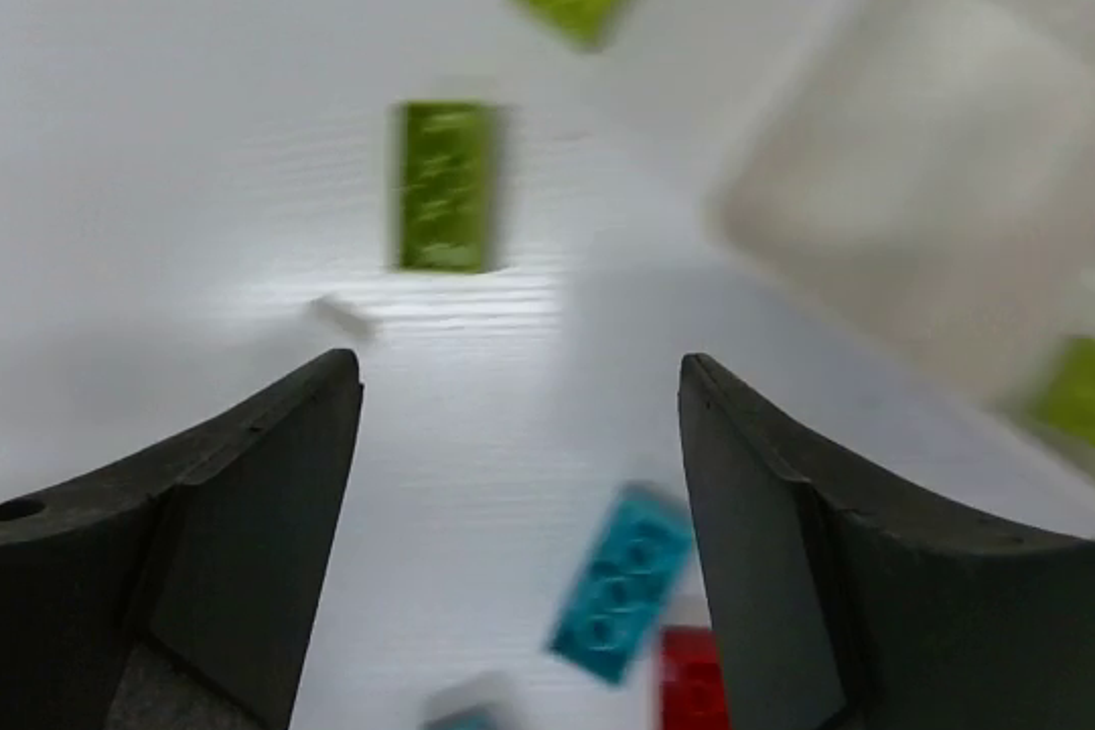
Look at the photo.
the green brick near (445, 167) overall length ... 62 mm
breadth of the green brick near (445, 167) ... 34 mm
